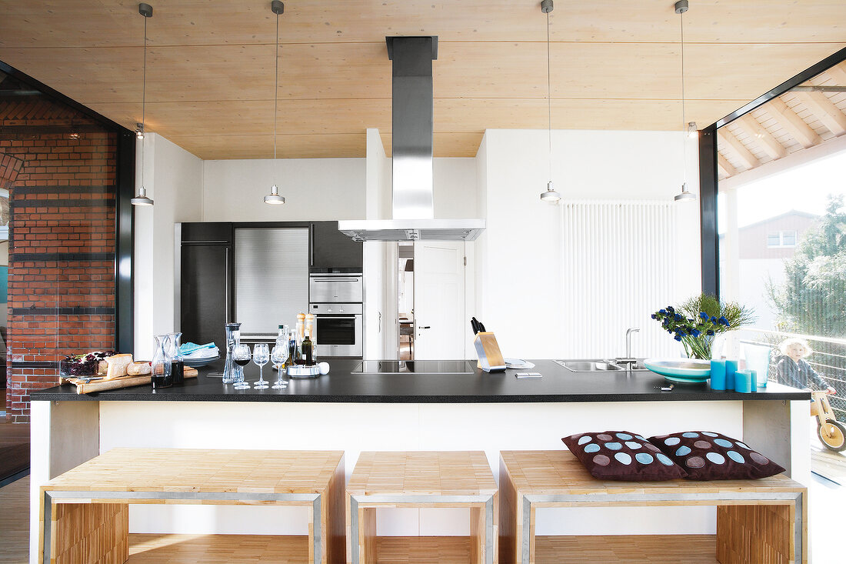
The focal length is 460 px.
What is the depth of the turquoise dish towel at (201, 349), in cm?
263.7
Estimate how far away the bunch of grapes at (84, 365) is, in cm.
217.8
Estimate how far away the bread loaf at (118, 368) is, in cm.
215.2
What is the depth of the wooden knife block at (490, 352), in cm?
252.7
